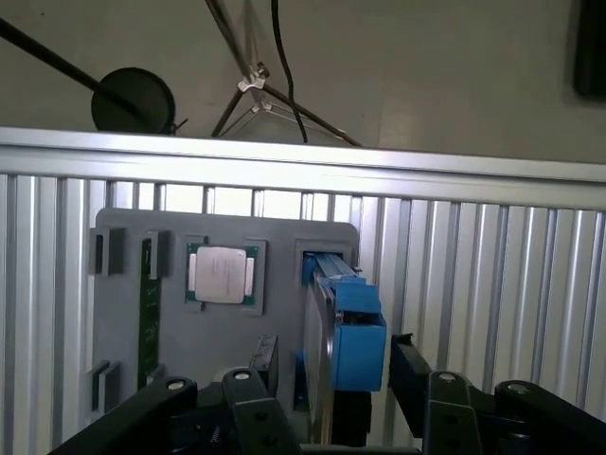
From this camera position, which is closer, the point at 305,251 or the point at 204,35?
the point at 305,251

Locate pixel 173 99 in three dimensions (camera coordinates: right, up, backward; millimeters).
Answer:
(-374, 389, -1086)

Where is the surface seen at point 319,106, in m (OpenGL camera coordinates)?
(0.050, 0.367, -1.090)

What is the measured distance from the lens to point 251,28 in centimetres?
107.6

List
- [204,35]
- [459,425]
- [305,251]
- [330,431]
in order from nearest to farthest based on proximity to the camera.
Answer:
[459,425]
[330,431]
[305,251]
[204,35]

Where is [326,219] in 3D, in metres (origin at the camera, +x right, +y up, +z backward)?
(0.019, 0.011, -0.301)

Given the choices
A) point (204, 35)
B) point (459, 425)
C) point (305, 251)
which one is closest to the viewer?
point (459, 425)

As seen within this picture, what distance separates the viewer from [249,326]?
0.296 m

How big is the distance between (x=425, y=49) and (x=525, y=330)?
3.328 ft

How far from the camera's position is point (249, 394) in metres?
0.099

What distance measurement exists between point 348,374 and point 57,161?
281 millimetres

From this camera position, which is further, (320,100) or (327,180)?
(320,100)

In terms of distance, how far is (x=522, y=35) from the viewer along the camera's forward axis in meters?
1.101

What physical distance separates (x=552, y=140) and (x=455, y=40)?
41.5 cm

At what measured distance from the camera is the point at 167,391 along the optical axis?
0.338ft

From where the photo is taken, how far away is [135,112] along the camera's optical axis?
104.1cm

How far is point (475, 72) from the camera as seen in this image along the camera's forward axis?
1099mm

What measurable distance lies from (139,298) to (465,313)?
254mm

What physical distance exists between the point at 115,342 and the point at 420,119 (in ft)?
3.390

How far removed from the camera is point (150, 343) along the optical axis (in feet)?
0.922

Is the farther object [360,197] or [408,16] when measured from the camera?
[408,16]

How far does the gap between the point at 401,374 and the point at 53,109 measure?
1.296 metres

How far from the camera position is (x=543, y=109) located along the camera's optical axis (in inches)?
43.57
